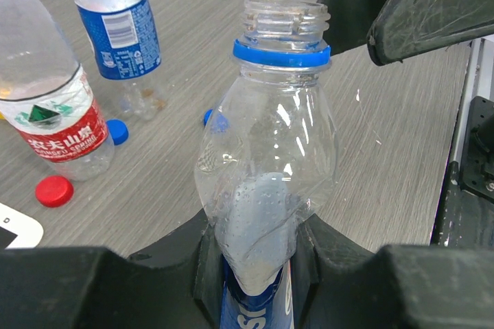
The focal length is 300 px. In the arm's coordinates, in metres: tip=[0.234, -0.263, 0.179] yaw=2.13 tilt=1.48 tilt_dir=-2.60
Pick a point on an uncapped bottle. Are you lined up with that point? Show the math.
Uncapped bottle: pixel (274, 151)
Spot straight below the gripper: (255, 201)
Error right in the picture ≈ -0.001 m
Error up in the picture ≈ -0.016 m (measured in the arm's xy plane; from this camera angle, the point appears above the landing spot)
Picture right, in the arm's axes = (cos(yaw), sin(yaw)) = (cos(2.13), sin(2.13)) = (-0.531, 0.848)
Picture up, in the arm's axes = (-sin(yaw), cos(yaw)) = (-0.848, -0.531)
Move = error right × picture right + error up × picture up = -0.001 × (-0.531, 0.848) + (-0.016) × (-0.848, -0.531) = (0.014, 0.008) m
Goal = tip + move = (0.234, -0.263) + (0.014, 0.008) = (0.248, -0.255) m
Distance to move = √(0.014² + 0.008²) = 0.016 m
Lined up (within 0.02 m)? 0.016 < 0.02, so yes
